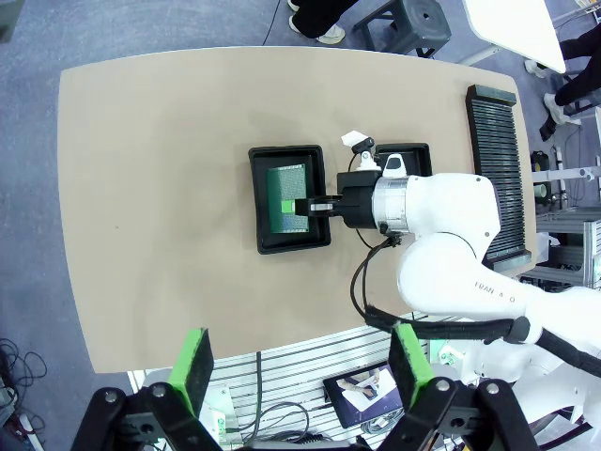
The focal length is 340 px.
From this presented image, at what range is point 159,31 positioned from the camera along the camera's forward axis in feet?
4.27

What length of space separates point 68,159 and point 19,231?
1094 millimetres

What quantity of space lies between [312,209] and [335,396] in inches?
20.77

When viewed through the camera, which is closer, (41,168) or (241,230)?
(241,230)

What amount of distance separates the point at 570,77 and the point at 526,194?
2.69m

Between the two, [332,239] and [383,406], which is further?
[383,406]

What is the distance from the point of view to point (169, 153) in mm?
567

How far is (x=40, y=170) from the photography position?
1.19m

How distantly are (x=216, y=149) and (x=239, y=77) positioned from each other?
0.15m

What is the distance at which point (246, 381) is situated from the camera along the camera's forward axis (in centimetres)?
76.2

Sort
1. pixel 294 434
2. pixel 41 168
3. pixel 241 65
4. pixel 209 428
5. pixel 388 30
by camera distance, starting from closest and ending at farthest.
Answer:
1. pixel 241 65
2. pixel 209 428
3. pixel 294 434
4. pixel 41 168
5. pixel 388 30

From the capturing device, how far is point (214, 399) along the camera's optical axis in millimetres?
730

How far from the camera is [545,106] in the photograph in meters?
2.14

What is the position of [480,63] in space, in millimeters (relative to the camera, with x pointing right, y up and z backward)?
(1241, 1147, -1912)

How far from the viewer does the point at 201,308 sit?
0.59 meters

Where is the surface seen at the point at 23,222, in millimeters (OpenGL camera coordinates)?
(-1270, 32, -1168)

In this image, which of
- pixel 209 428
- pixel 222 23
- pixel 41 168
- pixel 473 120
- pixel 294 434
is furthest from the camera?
pixel 222 23

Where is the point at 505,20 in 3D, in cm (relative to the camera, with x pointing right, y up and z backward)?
(68.7, 70.1, -82.6)

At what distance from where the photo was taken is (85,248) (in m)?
0.53

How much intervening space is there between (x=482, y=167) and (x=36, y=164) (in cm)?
171.3

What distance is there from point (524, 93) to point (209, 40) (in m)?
2.27

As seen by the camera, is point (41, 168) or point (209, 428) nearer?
point (209, 428)

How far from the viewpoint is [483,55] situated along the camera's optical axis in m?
1.06
